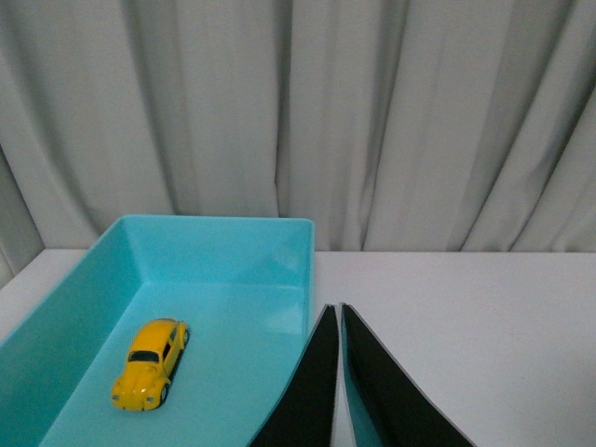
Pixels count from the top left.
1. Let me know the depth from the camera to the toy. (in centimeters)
35.5 cm
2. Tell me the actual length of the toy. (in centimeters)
9.0 cm
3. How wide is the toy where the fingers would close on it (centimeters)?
4.3 cm
